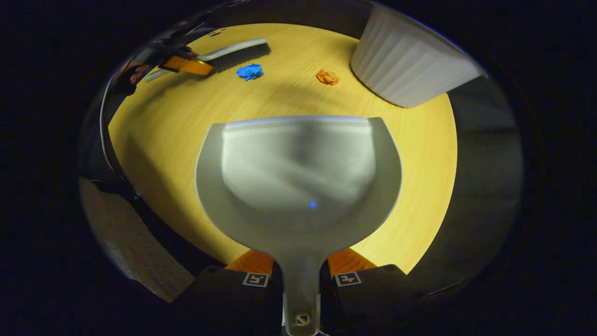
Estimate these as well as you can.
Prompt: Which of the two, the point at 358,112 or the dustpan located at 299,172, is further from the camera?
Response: point at 358,112

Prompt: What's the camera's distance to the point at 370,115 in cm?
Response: 22.0

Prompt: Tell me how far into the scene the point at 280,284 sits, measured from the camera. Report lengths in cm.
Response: 6.6

